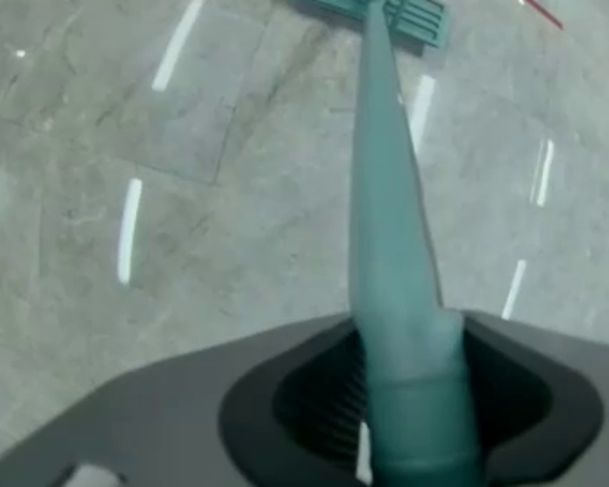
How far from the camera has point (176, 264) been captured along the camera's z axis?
1.774ft

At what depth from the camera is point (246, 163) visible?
498 millimetres

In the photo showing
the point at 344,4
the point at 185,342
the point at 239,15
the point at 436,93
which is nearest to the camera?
the point at 344,4

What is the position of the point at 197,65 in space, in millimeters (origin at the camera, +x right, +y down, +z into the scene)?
(-217, -311, 445)

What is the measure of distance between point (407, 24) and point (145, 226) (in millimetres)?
628

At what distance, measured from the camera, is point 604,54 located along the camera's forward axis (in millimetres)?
427

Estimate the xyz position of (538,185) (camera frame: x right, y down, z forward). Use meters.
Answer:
(0.631, -0.139, 0.541)

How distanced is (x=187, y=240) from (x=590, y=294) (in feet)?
4.288

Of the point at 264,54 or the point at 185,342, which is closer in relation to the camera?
the point at 264,54

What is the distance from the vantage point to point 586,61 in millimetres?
439

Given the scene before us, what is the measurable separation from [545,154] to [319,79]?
652 mm

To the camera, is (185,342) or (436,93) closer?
(436,93)

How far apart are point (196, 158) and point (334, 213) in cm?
27.7

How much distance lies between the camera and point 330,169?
50.7cm

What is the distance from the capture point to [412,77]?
46.1 cm

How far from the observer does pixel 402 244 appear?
8.1 cm

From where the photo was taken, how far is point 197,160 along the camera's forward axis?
1.615ft

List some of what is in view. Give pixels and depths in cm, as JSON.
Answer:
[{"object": "pole", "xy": [387, 203], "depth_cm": 9.0}]
